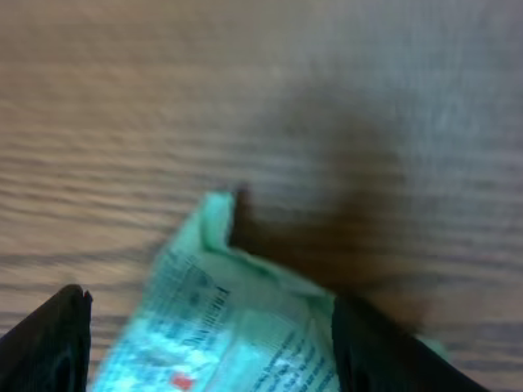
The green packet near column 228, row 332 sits 11 millimetres from the gripper's fingertips.
